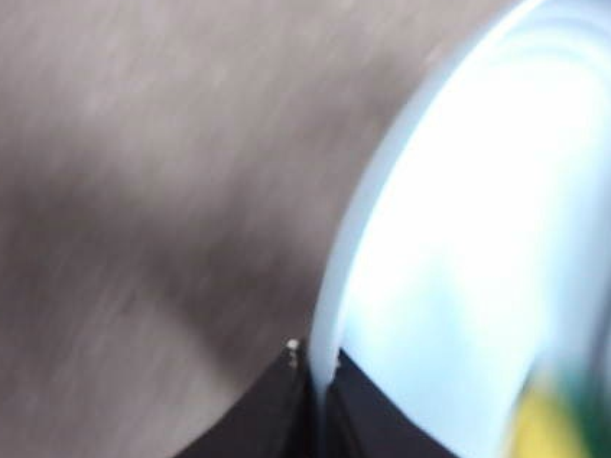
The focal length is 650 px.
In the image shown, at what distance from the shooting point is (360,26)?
1.247 ft

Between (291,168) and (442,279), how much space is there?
18.1cm

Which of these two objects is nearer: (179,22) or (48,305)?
(48,305)

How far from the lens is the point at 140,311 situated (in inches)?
11.27

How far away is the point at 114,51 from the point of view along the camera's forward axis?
0.335 meters

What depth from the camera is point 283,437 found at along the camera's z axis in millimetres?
95

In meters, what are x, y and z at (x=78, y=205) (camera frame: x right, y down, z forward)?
(-0.102, -0.010, 0.298)

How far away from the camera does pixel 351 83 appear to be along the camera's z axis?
0.363 metres

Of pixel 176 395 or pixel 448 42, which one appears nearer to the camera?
pixel 176 395

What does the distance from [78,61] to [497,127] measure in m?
0.239

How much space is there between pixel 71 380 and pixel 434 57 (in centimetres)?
26.2

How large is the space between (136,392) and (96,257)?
0.062 meters

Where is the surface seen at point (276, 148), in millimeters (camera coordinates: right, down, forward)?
(-15, -41, 333)

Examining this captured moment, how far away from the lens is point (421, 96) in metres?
0.135

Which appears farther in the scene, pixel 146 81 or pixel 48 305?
pixel 146 81

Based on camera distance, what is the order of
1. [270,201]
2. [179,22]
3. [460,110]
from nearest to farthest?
[460,110] → [270,201] → [179,22]

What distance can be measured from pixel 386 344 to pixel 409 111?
0.052 meters

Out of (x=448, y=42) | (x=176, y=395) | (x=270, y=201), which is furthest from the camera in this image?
(x=448, y=42)

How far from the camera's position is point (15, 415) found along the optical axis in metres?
0.262

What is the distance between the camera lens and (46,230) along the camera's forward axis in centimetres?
29.1

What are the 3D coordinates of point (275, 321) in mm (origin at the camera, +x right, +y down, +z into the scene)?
(-14, 42, 297)

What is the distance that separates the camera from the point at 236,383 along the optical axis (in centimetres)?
28.5

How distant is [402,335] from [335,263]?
42mm
